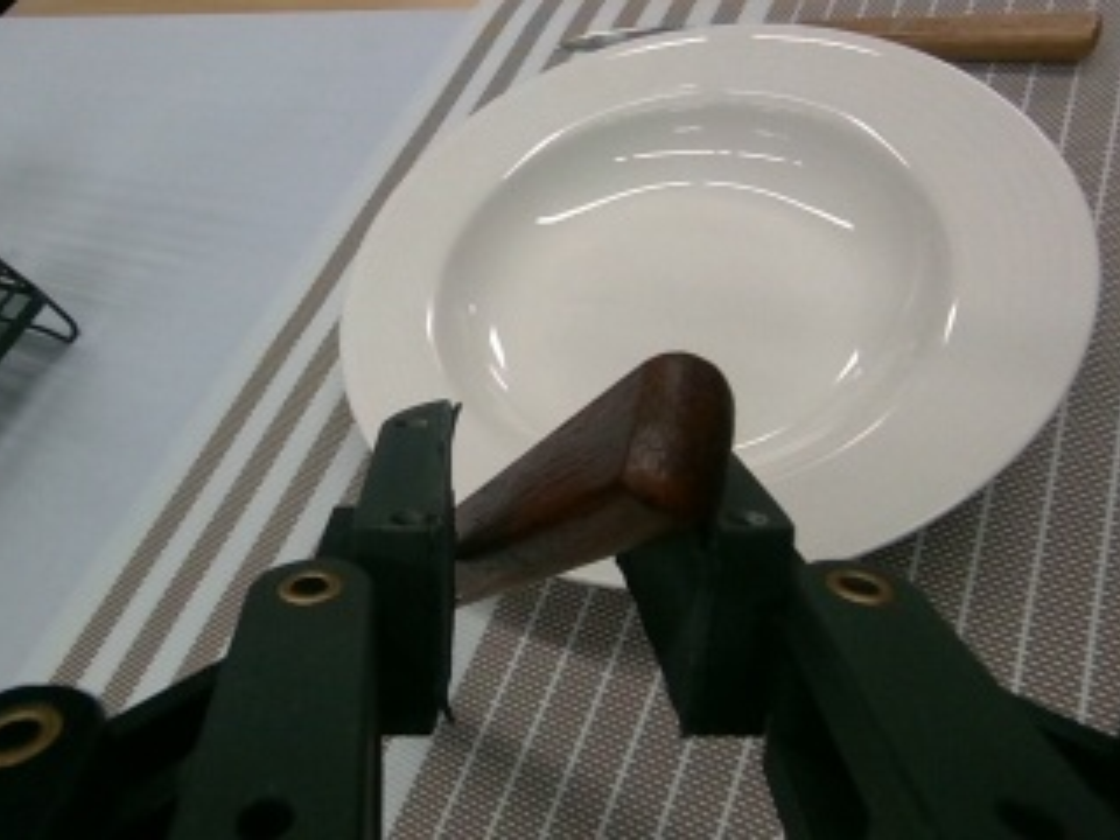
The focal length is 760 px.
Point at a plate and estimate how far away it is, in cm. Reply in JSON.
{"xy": [761, 197], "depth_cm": 25.9}
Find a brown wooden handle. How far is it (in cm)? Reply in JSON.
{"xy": [652, 477], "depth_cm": 7.2}
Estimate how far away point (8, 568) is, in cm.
29.1
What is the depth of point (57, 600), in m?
0.276
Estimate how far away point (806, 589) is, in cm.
7.1
